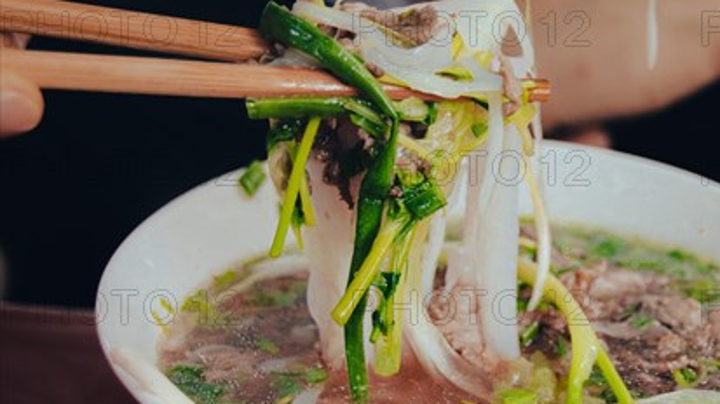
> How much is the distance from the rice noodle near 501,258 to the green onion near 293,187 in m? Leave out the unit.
0.067
